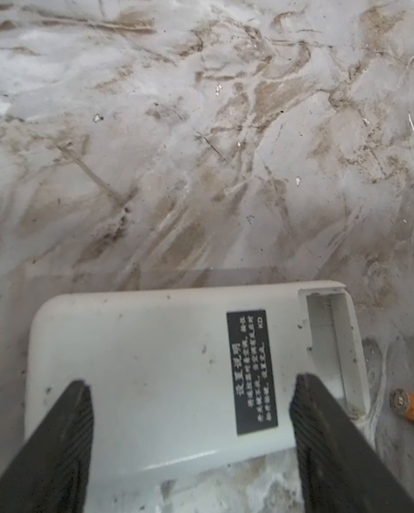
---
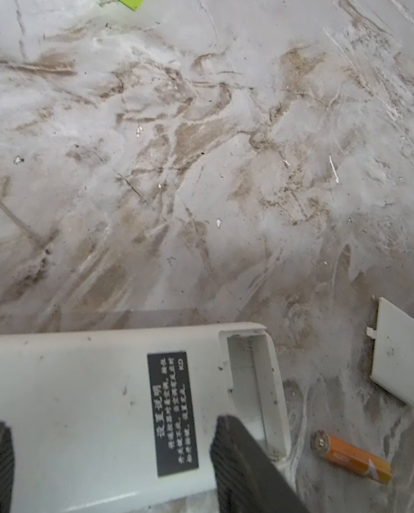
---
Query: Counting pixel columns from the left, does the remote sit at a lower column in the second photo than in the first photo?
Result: yes
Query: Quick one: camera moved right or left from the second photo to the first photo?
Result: left
